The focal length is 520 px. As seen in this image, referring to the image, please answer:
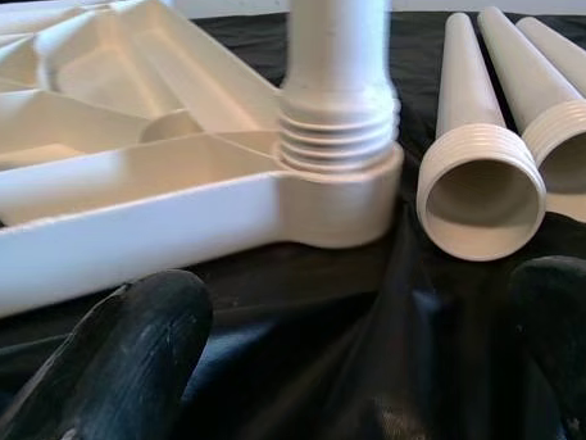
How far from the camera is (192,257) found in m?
0.185

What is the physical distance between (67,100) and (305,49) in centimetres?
17.1

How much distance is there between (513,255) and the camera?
0.574 feet

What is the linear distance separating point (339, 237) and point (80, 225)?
8.8 cm

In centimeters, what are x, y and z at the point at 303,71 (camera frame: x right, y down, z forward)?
(0.4, -5.1, 17.9)

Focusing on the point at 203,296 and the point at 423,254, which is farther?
the point at 423,254

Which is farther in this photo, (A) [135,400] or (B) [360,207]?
(B) [360,207]

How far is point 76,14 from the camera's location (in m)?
0.484

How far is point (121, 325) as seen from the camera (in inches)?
2.88

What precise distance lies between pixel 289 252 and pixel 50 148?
0.166 metres

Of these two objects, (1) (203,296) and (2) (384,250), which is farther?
(2) (384,250)

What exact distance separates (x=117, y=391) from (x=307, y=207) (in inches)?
5.11

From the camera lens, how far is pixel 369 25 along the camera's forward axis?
0.169m

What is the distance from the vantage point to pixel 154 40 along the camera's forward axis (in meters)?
0.415

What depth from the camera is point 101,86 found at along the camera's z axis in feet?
1.102

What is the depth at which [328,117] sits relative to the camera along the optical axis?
0.178m

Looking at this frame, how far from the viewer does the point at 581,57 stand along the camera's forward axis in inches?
12.54

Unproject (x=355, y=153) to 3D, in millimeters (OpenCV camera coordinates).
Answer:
(22, -24, 182)

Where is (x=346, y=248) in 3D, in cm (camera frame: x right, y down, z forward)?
(2.0, 1.0, 19.5)

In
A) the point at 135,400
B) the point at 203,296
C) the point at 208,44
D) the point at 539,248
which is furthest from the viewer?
the point at 208,44

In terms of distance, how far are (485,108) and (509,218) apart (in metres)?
0.068

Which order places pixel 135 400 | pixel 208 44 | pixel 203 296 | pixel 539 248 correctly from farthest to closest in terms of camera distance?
pixel 208 44 → pixel 539 248 → pixel 203 296 → pixel 135 400

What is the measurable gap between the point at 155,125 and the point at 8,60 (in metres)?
0.179
